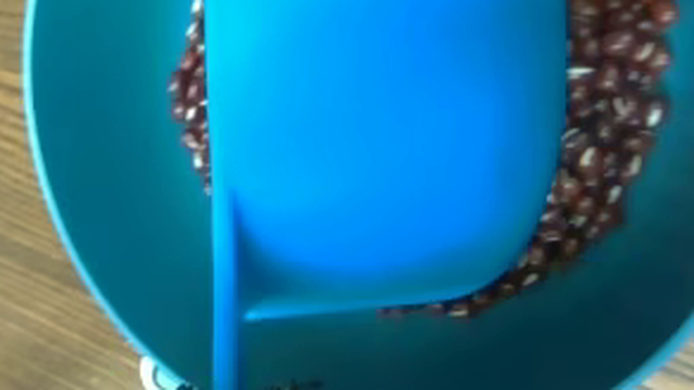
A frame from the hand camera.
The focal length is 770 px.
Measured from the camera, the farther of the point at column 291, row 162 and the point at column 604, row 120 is the point at column 604, row 120.
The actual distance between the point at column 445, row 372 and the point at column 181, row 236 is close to 8 cm.
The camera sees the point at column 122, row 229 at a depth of 21 cm.
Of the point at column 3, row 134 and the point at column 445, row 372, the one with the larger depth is the point at column 3, row 134.
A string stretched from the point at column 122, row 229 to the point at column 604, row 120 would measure 13 cm.
